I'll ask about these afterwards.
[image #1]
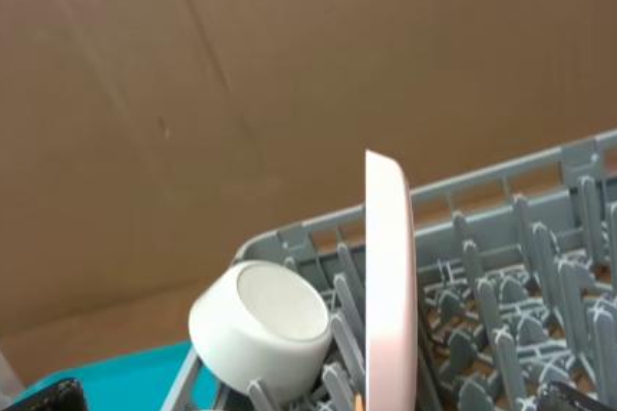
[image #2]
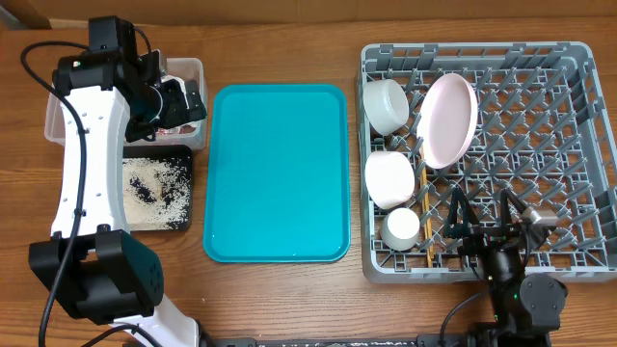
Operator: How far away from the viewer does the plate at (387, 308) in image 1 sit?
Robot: about 7.8 inches
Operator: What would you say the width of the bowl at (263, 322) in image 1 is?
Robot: about 4.2 inches
